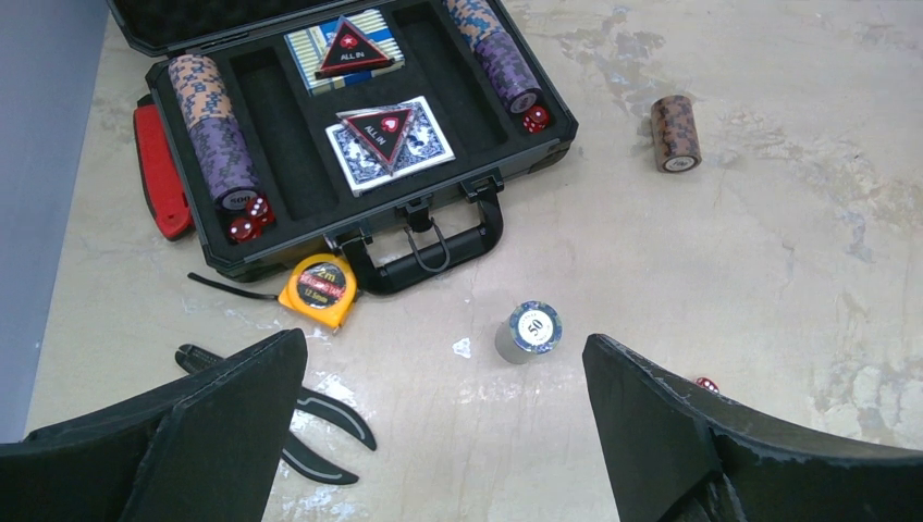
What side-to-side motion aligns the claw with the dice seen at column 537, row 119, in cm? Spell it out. Right seven centimetres.
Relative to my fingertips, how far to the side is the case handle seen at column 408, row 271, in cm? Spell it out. Left four centimetres.
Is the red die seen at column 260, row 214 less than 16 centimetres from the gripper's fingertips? No.
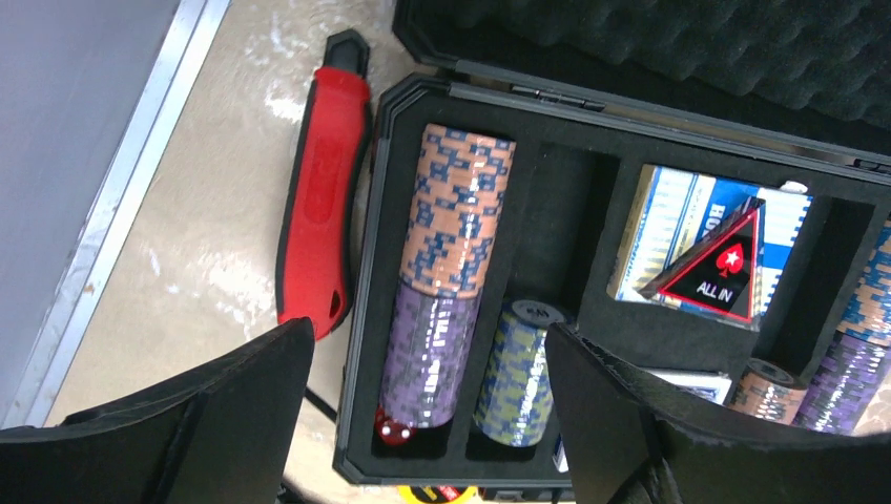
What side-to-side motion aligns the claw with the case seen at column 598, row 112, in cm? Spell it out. Right seven centimetres.
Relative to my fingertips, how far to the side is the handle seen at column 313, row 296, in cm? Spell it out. Left six centimetres.
